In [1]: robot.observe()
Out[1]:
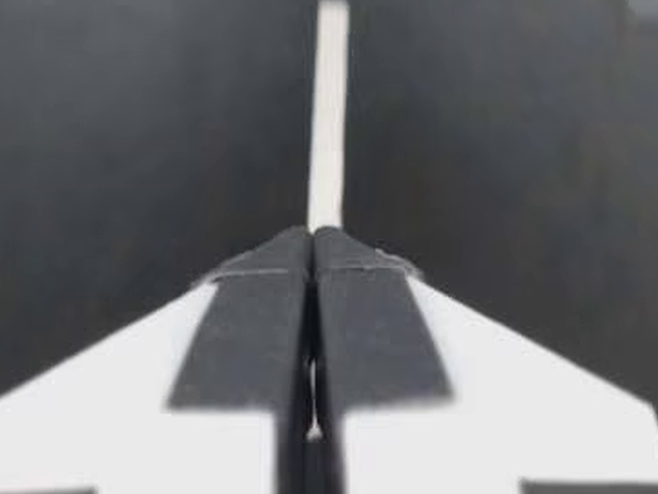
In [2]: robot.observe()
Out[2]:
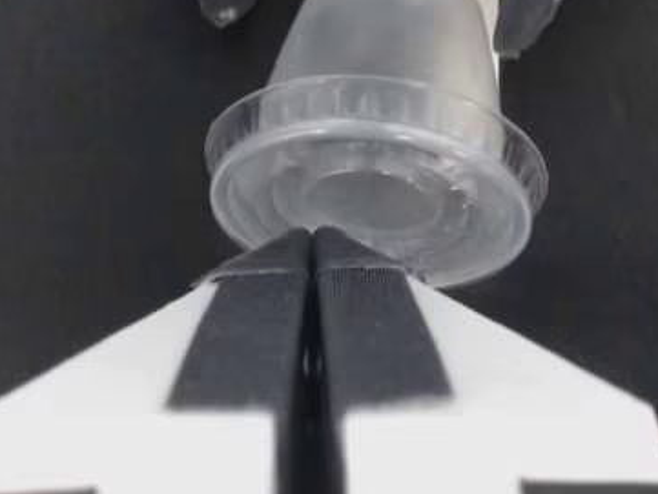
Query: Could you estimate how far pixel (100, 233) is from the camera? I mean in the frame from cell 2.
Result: 7.1 inches
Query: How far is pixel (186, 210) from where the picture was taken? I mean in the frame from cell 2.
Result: 7.1 inches
